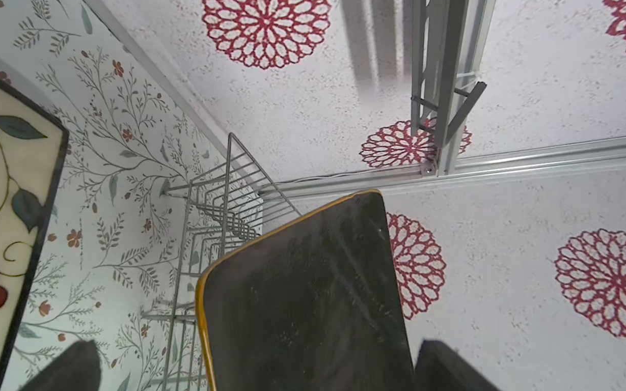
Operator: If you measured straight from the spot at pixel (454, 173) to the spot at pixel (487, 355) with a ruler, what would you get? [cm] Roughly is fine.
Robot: 32
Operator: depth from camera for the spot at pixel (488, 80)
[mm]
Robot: 568
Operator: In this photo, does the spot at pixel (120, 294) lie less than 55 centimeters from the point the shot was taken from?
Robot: yes
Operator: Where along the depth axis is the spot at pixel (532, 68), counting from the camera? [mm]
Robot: 550
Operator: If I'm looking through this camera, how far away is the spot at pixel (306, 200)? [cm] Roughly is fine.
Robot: 86
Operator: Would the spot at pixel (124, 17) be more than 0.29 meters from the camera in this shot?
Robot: yes
